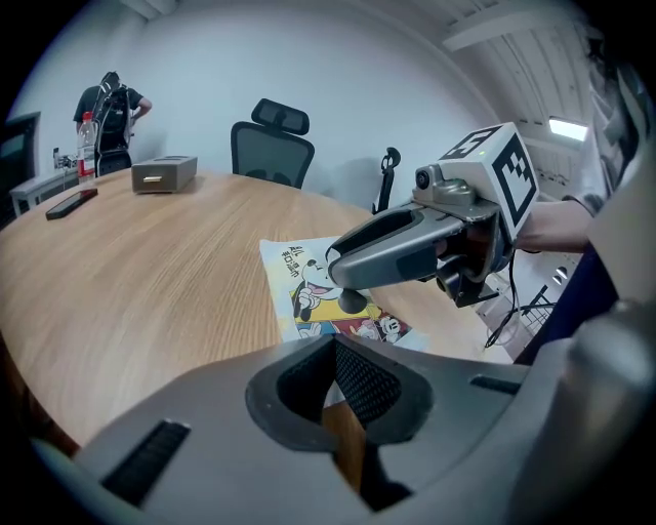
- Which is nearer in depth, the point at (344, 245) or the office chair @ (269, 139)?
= point at (344, 245)
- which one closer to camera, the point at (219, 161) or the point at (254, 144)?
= point at (254, 144)
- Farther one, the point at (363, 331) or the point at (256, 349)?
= point at (363, 331)
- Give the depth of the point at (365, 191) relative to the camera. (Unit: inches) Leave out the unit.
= 58.6
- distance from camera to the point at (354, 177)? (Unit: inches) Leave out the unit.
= 54.9
